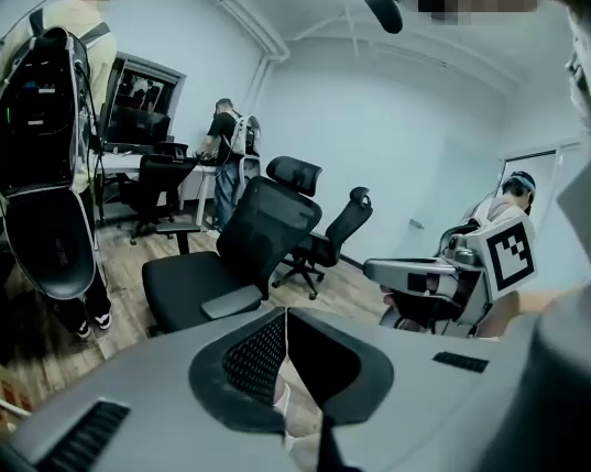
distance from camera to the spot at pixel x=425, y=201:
1.9 metres
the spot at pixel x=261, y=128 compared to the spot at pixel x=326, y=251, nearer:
the spot at pixel x=326, y=251
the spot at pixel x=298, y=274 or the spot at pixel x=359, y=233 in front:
the spot at pixel x=298, y=274
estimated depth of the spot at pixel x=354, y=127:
2.0 metres
